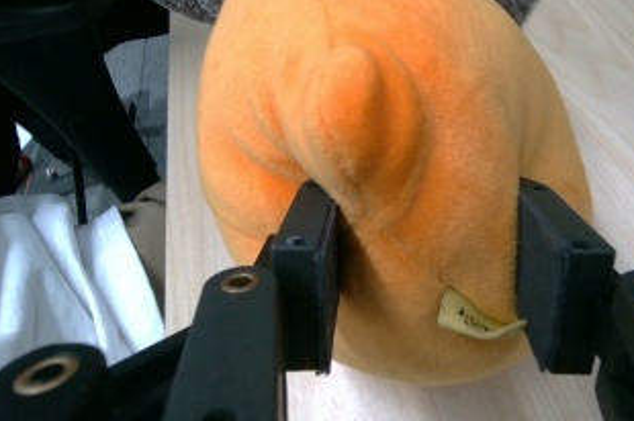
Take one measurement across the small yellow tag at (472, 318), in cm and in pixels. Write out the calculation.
Physical span ~ 1.5 cm
Edges: (440, 305), (508, 333)
Span in the image = sqrt((508 - 440)**2 + (333 - 305)**2) = 74 px
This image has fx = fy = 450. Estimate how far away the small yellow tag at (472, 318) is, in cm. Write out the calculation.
Distance from the camera = focal length * physical span / span in the image = 450 * 1.5 / 74 = 9.1 cm
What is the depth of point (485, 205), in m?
0.09
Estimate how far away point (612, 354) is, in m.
0.07
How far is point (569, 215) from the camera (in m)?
0.08
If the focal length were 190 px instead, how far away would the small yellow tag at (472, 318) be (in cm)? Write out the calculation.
Distance from the camera = focal length * physical span / span in the image = 190 * 1.5 / 74 = 3.9 cm
